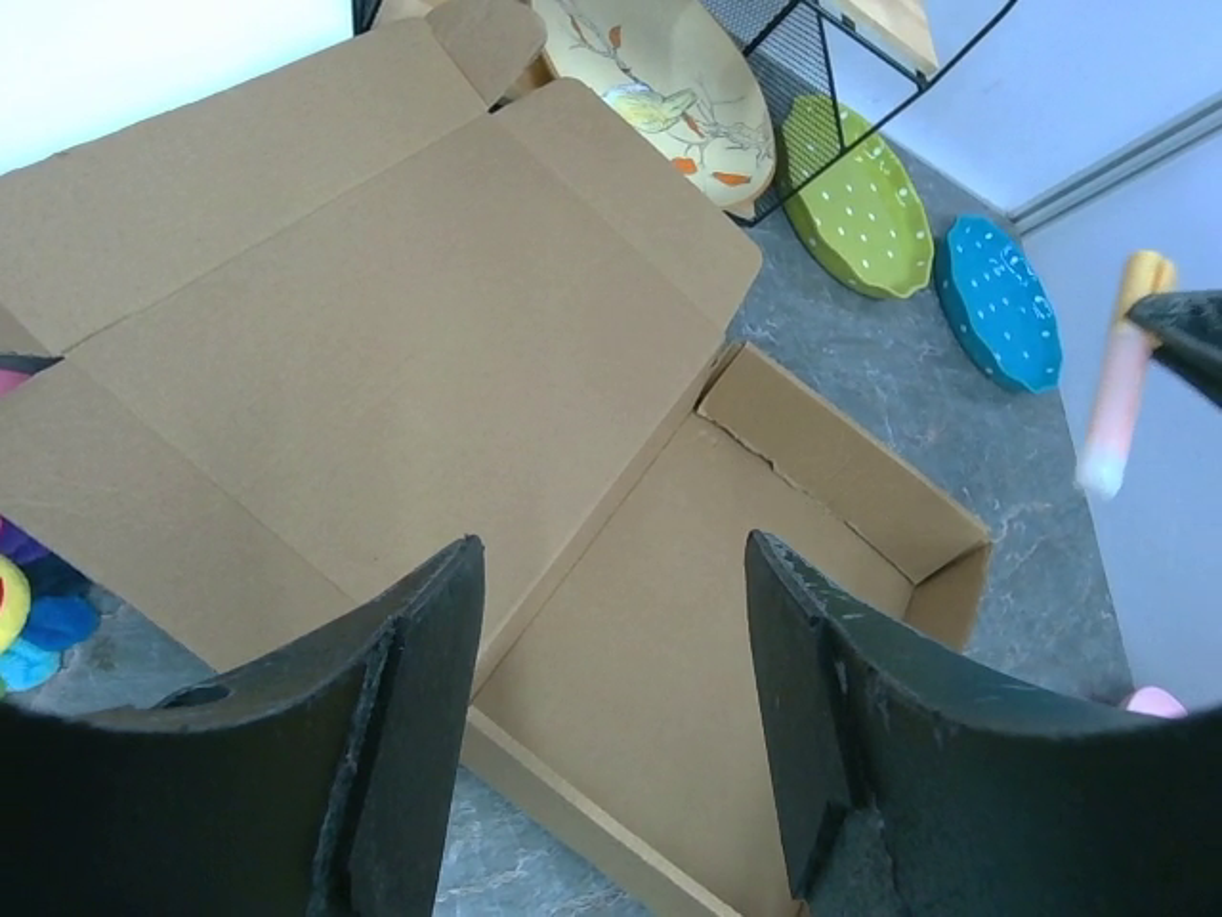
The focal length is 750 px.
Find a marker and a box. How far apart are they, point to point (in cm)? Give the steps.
Marker: pixel (1148, 272), depth: about 33.5 cm
Box: pixel (363, 319), depth: about 31.8 cm
Difference across the image: about 34.9 cm
Depth difference = 33.5 - 31.8 = 1.7 cm
Total distance = sqrt(difference across the image^2 + depth difference^2) = sqrt(34.9^2 + 1.7^2) = 34.9 cm
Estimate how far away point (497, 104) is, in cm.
43.5
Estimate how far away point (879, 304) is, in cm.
64.2
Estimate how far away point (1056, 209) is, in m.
0.88
